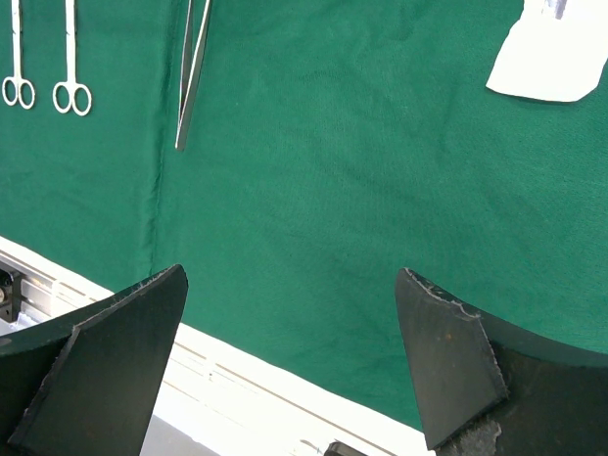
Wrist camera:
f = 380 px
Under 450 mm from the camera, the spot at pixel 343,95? yes
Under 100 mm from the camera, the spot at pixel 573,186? no
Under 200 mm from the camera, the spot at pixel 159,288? yes
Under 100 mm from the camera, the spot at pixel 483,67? no
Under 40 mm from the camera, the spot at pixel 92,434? no
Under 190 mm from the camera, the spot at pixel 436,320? yes
